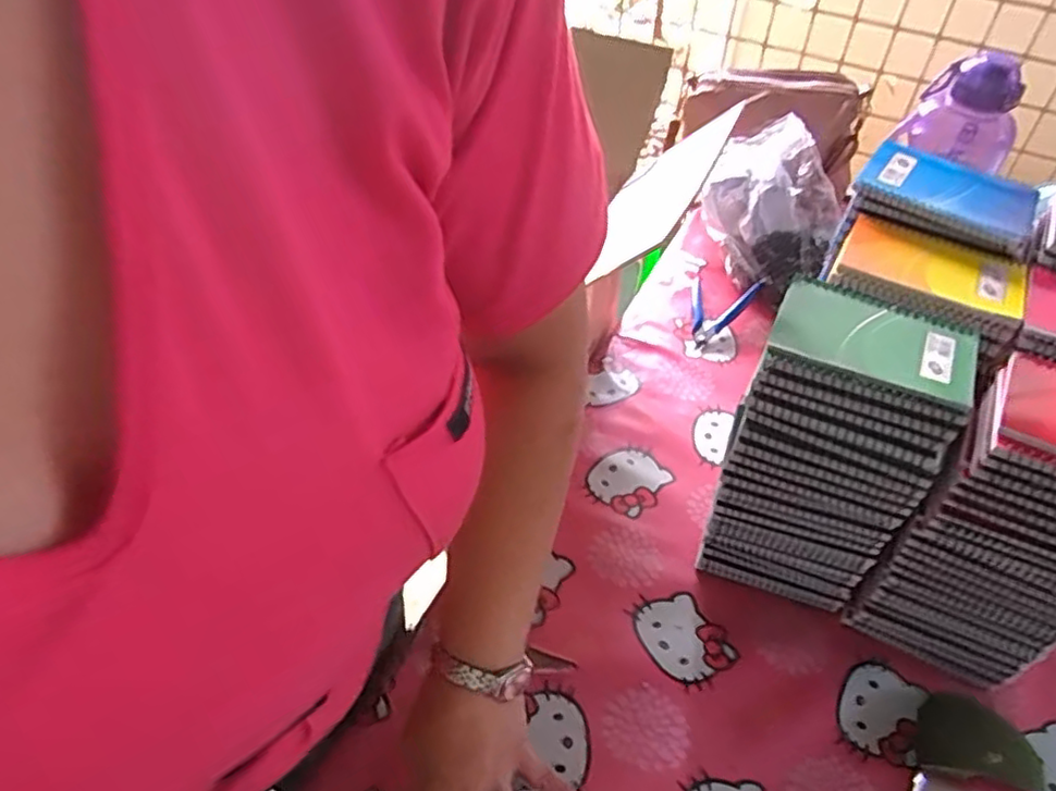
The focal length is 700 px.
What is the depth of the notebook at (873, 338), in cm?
47.7
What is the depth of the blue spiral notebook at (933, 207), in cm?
56.9
